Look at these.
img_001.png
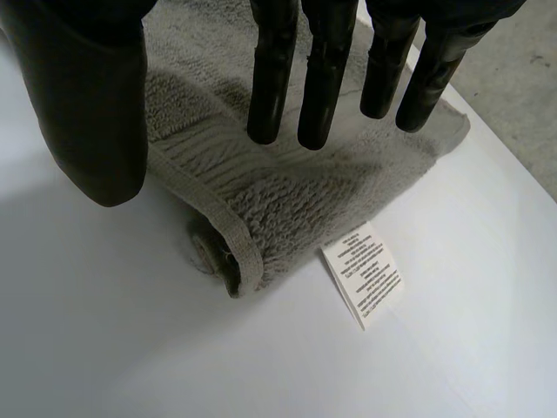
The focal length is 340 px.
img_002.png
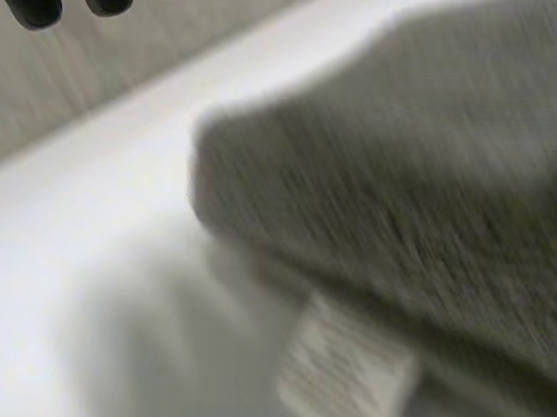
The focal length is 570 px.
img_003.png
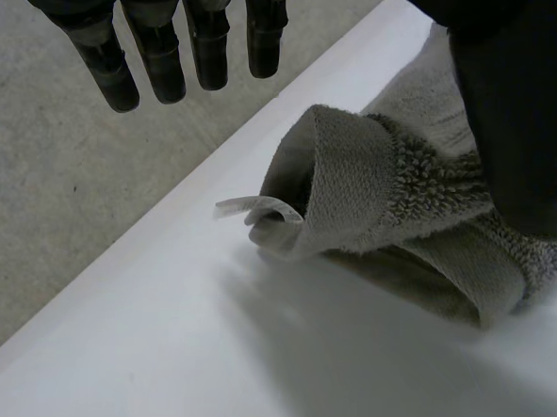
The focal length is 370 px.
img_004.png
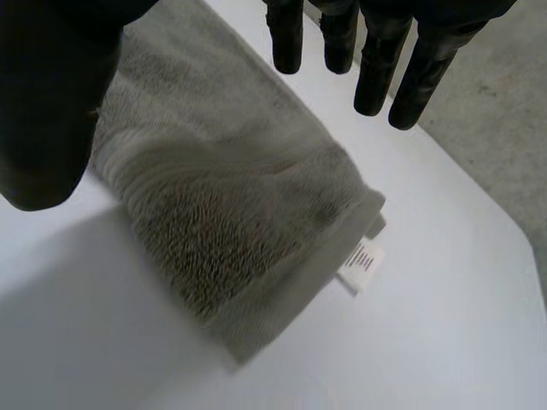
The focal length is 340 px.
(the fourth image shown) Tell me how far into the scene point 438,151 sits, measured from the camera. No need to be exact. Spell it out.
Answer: fifty-seven centimetres
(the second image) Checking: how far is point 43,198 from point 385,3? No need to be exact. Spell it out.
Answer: forty centimetres
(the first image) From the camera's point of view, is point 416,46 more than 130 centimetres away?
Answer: nope
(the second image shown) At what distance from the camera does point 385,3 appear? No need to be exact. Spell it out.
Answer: fifty-nine centimetres
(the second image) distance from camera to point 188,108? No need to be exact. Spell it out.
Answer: forty-eight centimetres
